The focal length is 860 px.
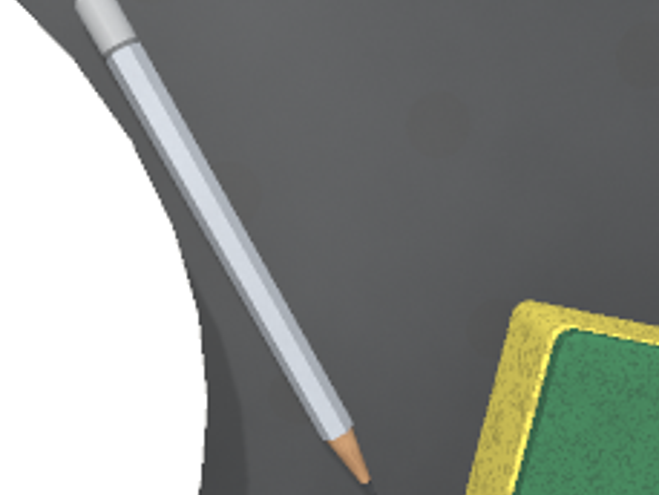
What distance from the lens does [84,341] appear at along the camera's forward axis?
6.74 inches

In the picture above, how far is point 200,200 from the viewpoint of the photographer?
0.571 feet

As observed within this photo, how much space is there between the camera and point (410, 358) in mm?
188

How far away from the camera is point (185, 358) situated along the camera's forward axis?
16.0 centimetres

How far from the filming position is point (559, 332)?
16.0cm

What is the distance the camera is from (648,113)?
0.606 feet

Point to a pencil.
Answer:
[220,223]

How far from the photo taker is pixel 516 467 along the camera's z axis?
16.3 centimetres
